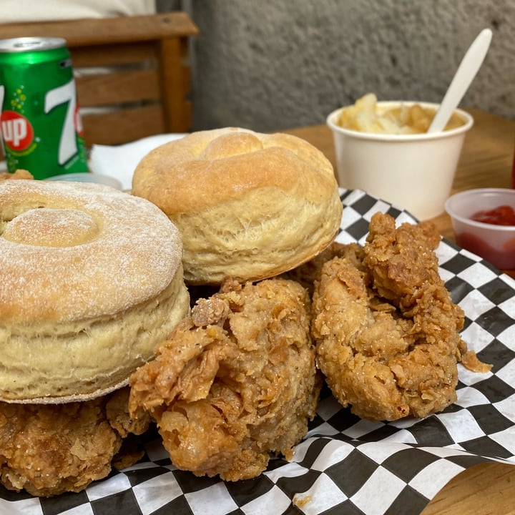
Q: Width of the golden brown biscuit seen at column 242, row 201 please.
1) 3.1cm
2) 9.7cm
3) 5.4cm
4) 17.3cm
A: 2)
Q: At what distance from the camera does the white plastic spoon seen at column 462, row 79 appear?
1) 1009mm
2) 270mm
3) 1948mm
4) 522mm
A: 4)
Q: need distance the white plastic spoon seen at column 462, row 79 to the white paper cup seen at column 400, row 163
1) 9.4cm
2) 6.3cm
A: 2)
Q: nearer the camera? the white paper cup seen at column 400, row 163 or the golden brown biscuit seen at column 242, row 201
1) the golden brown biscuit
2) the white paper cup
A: 1)
